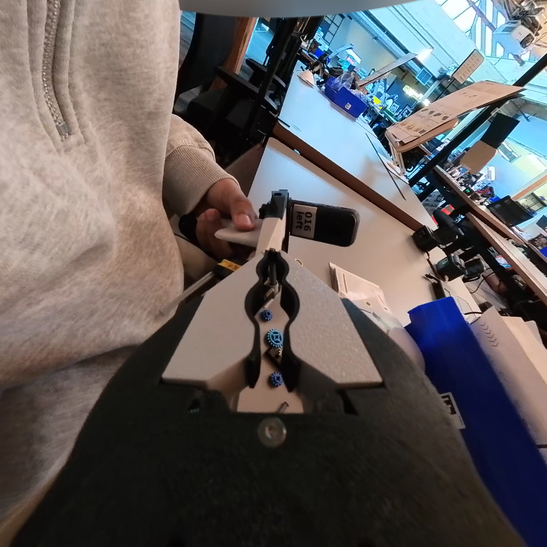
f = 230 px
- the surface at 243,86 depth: 76.6 cm
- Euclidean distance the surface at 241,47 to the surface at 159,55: 173.3 cm
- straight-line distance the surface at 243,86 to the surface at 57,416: 95.1 cm
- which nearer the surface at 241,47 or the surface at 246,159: The surface at 246,159
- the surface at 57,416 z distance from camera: 12.8 cm
